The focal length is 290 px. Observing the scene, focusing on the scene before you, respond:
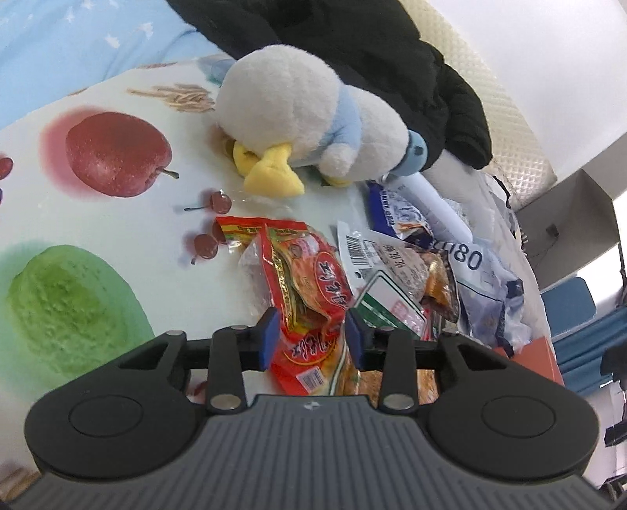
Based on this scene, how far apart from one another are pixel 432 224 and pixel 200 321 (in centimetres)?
39.3

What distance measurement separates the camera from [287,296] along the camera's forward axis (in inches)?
7.58

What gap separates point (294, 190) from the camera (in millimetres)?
223

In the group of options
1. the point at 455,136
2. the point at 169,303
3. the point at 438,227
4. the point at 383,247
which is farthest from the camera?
the point at 455,136

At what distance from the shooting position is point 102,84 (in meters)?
0.18

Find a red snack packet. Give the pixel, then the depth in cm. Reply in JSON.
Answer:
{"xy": [309, 283], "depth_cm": 21.1}

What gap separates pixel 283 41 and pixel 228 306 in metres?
0.43

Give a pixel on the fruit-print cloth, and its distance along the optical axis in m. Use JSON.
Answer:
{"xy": [117, 235], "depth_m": 0.143}

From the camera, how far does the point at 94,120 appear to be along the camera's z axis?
0.16 meters

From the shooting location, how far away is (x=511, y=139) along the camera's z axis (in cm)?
147.1

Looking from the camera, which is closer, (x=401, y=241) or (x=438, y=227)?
(x=401, y=241)

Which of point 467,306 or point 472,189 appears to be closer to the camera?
point 467,306

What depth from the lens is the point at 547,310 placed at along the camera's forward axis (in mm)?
1425

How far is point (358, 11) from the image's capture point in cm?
37.7

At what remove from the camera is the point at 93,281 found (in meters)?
0.12

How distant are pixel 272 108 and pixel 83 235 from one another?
0.15 meters

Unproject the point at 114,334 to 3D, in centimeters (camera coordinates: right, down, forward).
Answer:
(-9.9, 4.4, 11.6)

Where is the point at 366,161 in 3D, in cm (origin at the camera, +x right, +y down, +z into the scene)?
(5.3, -8.4, 28.0)

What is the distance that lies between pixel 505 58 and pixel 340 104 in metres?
1.90
